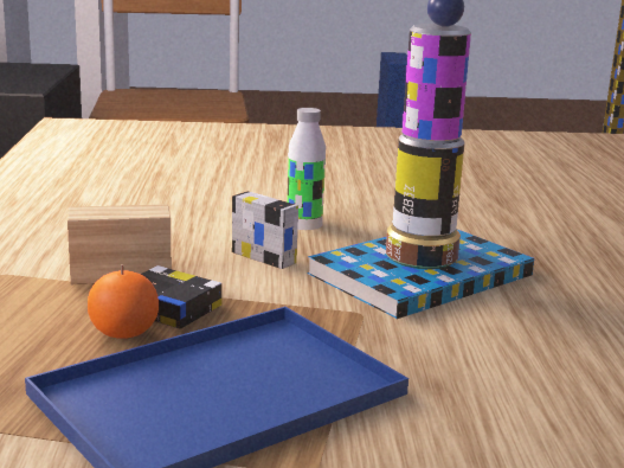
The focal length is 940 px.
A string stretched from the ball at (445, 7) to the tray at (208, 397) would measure 48.1 cm.
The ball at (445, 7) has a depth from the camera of 99.6 cm.
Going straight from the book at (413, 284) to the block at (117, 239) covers 33.0 cm.
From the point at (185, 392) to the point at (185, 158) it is 79.9 cm.
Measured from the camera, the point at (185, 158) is 156.7 cm away.
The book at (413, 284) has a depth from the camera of 102.7 cm.
